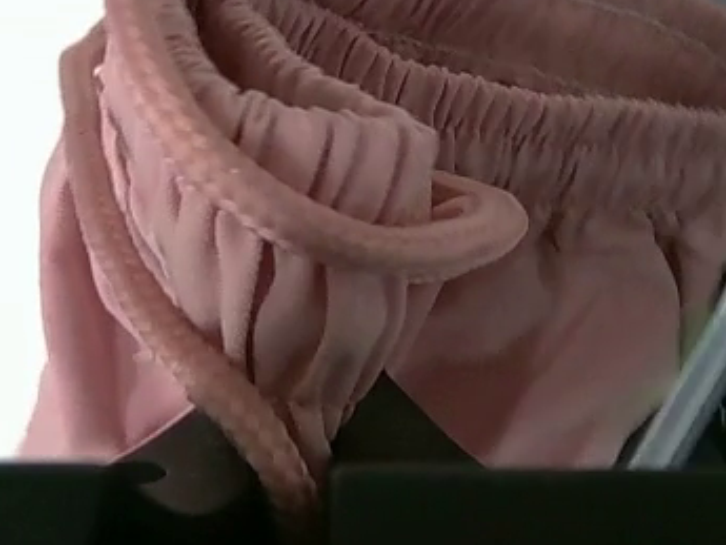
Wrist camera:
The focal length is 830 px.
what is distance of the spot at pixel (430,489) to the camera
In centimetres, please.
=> ~3.4 cm.
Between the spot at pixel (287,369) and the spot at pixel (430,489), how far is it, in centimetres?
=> ~6.5 cm.
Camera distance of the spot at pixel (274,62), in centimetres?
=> ~13.0 cm.
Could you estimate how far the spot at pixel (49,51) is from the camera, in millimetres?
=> ~243 mm.
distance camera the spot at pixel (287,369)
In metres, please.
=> ~0.097 m.
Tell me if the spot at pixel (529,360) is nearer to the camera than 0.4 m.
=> Yep.
